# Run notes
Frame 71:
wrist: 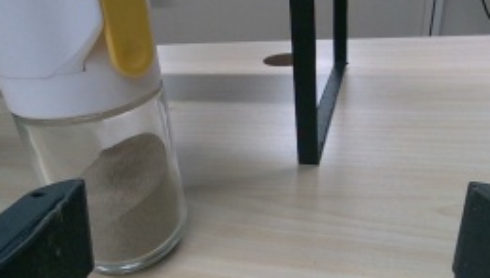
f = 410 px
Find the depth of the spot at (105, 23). 16.3 centimetres
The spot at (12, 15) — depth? 15.5 centimetres
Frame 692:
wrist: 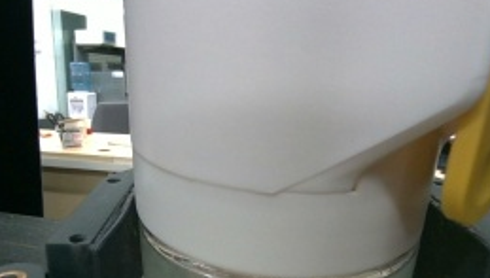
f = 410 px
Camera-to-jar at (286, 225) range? 6.0 centimetres
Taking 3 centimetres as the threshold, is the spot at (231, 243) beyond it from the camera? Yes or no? yes
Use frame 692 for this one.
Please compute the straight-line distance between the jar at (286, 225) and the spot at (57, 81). 526.1 centimetres
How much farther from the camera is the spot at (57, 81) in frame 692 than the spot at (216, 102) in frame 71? 436.4 centimetres
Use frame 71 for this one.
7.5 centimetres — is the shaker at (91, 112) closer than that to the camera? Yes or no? no
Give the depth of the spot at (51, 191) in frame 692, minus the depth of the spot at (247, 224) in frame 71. 141.2 centimetres
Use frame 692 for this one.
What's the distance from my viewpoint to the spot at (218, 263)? 6.4 centimetres
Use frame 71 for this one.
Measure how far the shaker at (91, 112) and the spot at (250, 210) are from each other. 12.0 centimetres
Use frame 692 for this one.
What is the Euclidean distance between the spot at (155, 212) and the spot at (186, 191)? 1.0 centimetres
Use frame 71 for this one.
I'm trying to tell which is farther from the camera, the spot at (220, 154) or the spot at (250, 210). the spot at (220, 154)
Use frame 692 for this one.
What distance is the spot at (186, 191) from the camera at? 6.3 centimetres
